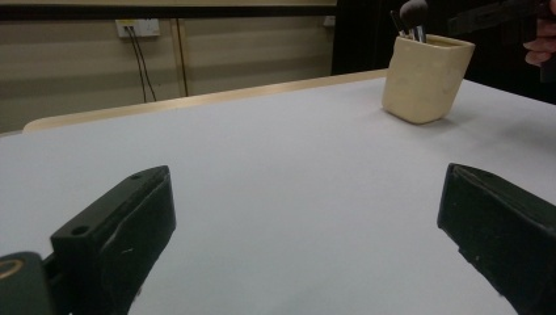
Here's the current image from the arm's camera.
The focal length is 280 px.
Operator: How much further from the lens than the cup located at (425, 79) is the spot at pixel (289, 53)? Answer in a sentence.
Robot: The depth of the spot at pixel (289, 53) exceeds that of the cup located at (425, 79) by 133.1cm.
Operator: How distant is the spot at pixel (289, 53) from the cup located at (425, 79)? Answer in a sentence.
Robot: The actual distance between the cup located at (425, 79) and the spot at pixel (289, 53) is close to 143.4cm.
Operator: The spot at pixel (180, 211) — depth? Answer in a sentence.
Robot: From where the picture was taken, the spot at pixel (180, 211) is about 24.1cm away.
Operator: Estimate depth: the spot at pixel (536, 188). Answer in a sentence.
Robot: By my estimate, the spot at pixel (536, 188) is 29.1cm from the camera.
Operator: ok so the spot at pixel (112, 225) and the spot at pixel (337, 159), which one is further away from the camera in this shot
Answer in a sentence.
Robot: Given the spot at pixel (112, 225) and the spot at pixel (337, 159), the farther one from the lens is the spot at pixel (337, 159).
Operator: Which one's further back, the spot at pixel (412, 146) or the spot at pixel (323, 213)? Answer in a sentence.
Robot: Of the spot at pixel (412, 146) and the spot at pixel (323, 213), the more remote from the camera is the spot at pixel (412, 146).
